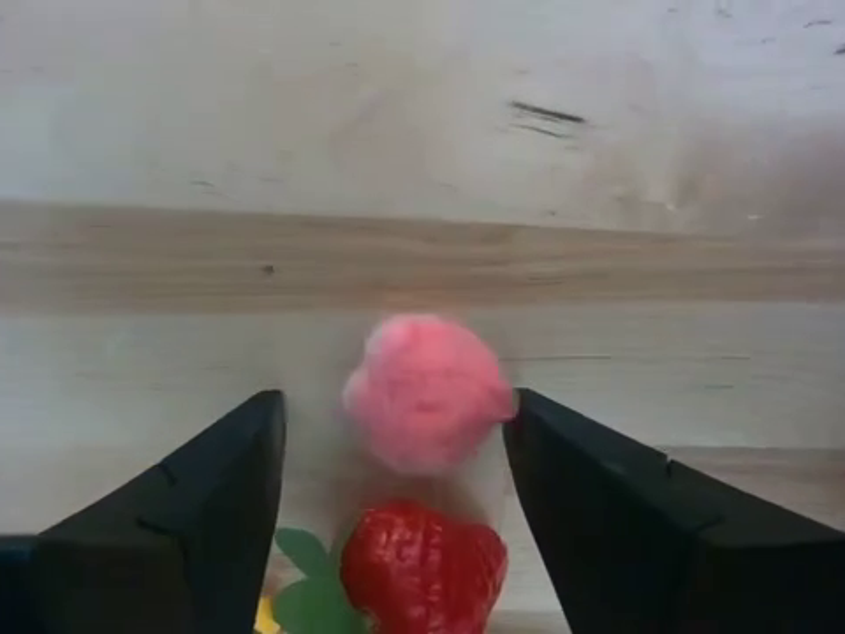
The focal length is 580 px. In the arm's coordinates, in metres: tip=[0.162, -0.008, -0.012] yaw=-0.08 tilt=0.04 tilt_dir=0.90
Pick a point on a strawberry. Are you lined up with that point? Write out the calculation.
Strawberry: at (421, 557)
Where the gripper would land: (411, 413)
Offset right in the image ≈ 0.001 m
Offset up in the image ≈ -0.019 m
Image right, in the arm's axes = (cos(yaw), sin(yaw)) = (cos(-0.08), sin(-0.08)) = (0.997, -0.080)
Image up, in the arm's axes = (-sin(yaw), cos(yaw)) = (0.080, 0.997)
Move = offset right · image right + offset up · image up = 0.001 · (0.997, -0.080) + (-0.019) · (0.080, 0.997) = (-0.001, -0.019) m
New position = tip + move = (0.162, -0.008) + (-0.001, -0.019) = (0.161, -0.027) m
Length of the move = √((-0.001)² + (-0.019)²) = 0.019 m
Lined up (within 0.02 m)? 0.019 < 0.02, so yes
